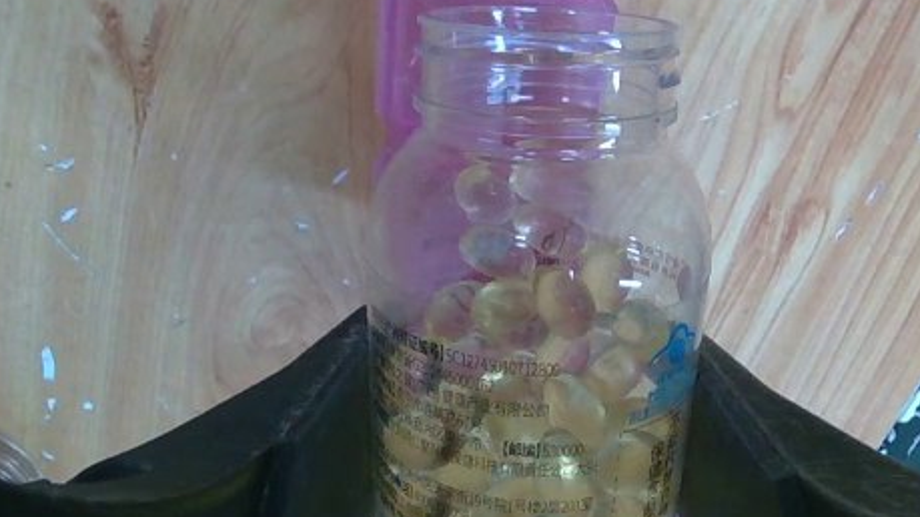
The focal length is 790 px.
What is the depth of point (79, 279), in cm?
16.4
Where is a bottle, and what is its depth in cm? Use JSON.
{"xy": [538, 225], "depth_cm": 10.1}
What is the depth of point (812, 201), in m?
0.179
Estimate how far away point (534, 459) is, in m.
0.106
